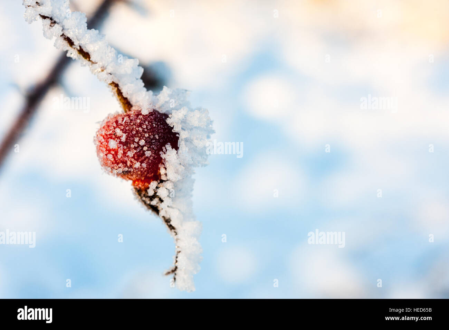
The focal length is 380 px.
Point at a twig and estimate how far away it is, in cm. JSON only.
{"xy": [155, 208], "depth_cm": 6.5}
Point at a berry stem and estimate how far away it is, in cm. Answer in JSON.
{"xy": [88, 58], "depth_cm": 6.2}
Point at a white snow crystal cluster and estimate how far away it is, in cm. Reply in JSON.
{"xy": [182, 177], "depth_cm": 6.6}
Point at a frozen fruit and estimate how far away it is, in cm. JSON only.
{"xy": [134, 145], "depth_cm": 6.5}
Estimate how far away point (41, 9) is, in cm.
5.9
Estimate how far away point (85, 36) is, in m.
0.061
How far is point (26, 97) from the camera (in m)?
0.090
